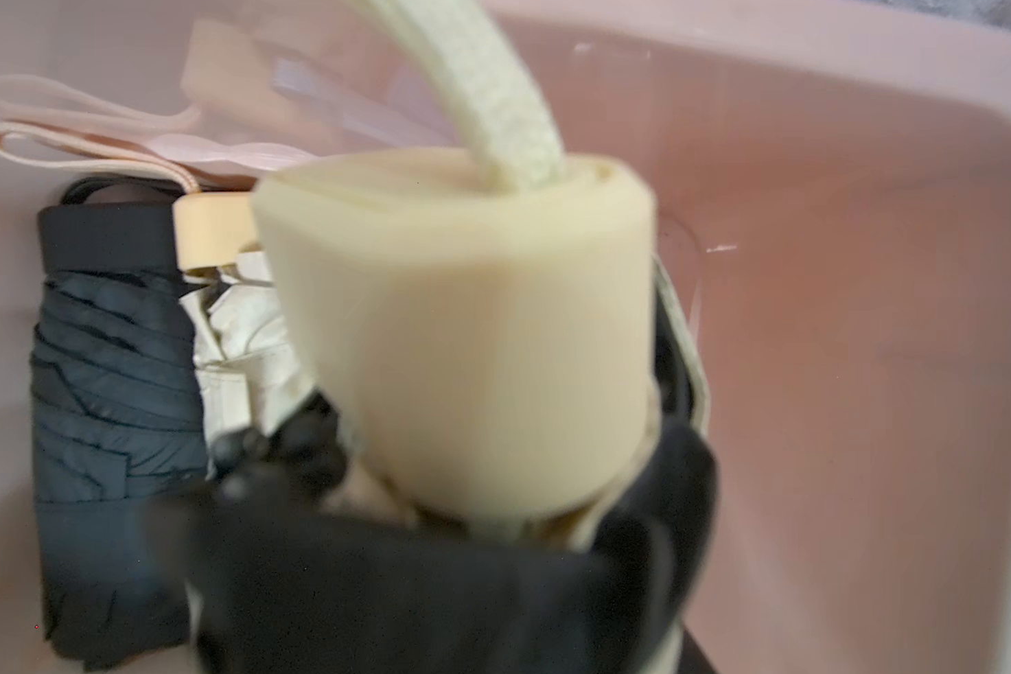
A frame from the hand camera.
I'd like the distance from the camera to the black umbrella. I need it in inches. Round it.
6
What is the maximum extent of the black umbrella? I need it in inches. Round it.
6
